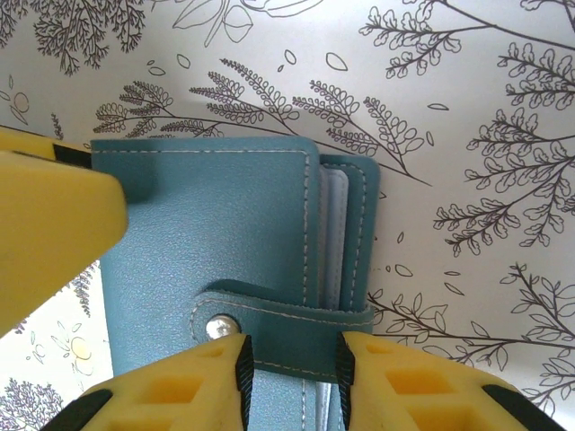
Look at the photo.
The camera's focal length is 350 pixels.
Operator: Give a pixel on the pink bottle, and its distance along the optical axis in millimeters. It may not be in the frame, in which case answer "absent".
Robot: absent
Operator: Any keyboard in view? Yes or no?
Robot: no
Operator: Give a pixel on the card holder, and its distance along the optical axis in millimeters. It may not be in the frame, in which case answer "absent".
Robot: (216,224), 95 millimeters
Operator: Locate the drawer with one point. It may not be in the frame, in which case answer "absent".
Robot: absent
